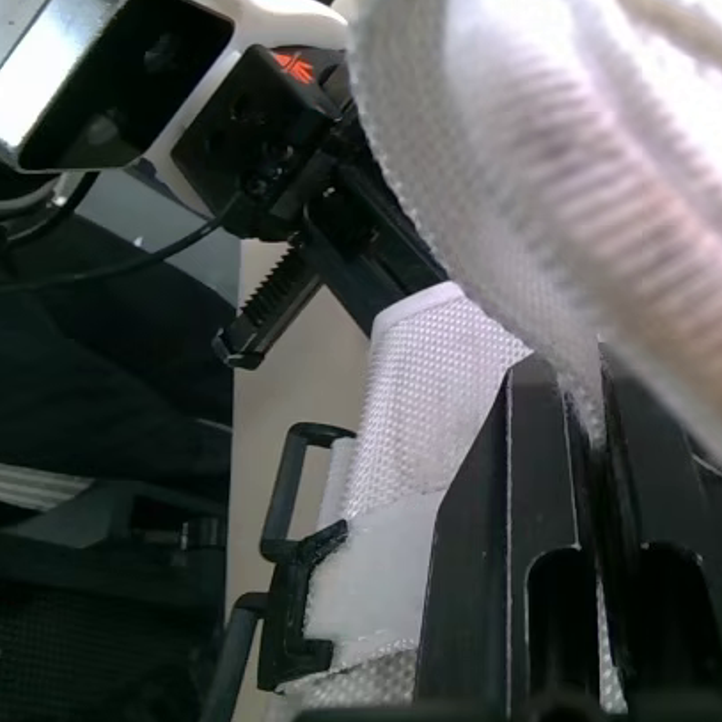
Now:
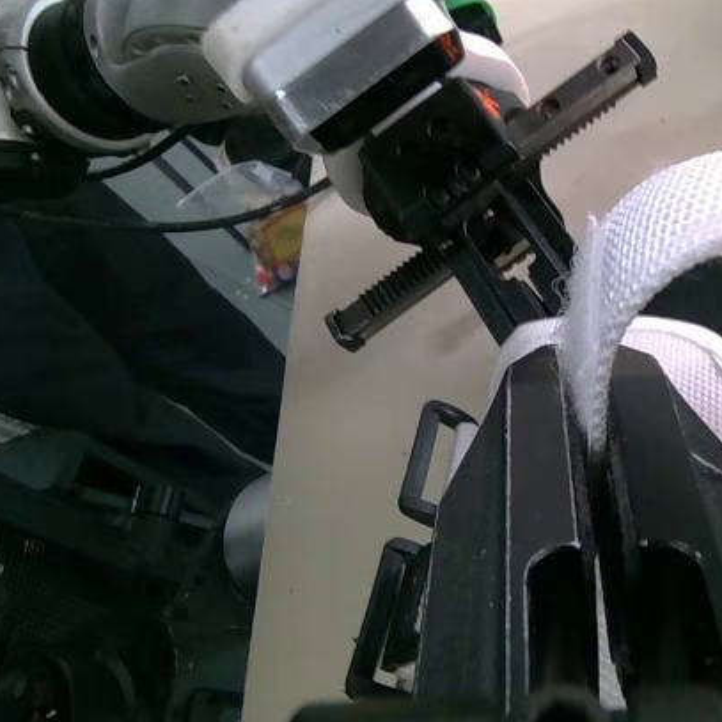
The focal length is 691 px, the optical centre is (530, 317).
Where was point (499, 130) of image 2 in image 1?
[303, 95]
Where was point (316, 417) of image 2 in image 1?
[262, 443]
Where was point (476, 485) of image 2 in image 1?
on the gripper
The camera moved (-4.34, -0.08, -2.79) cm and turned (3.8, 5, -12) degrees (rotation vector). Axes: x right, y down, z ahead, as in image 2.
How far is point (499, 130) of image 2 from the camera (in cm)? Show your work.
Match in image 1: (303, 95)
Lens distortion: small
Without the rotation = (303, 95) rotated by (-3.8, -5, 12) degrees = (288, 90)
Disparity in x = 288 - 499 = -211 px
Pixels from centre = 288 - 530 = -242 px
Depth = (focal length · move right - pixels from centre · move ahead) / disparity = (691 · (-4.34) - (-242) · (-2.79)) / (-211) = (-2998.94 - 675.18) / (-211) = -3674.12 / (-211) = 17.4 cm
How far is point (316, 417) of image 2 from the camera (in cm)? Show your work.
Match in image 1: (262, 443)
Lens distortion: small
Without the rotation = (262, 443) rotated by (-3.8, -5, 12) degrees = (160, 428)
Disparity in x = 160 - 316 = -156 px
Pixels from centre = 160 - 530 = -370 px
Depth = (focal length · move right - pixels from centre · move ahead) / disparity = (691 · (-4.34) - (-370) · (-2.79)) / (-156) = (-2998.94 - 1032.3) / (-156) = -4031.24 / (-156) = 25.8 cm
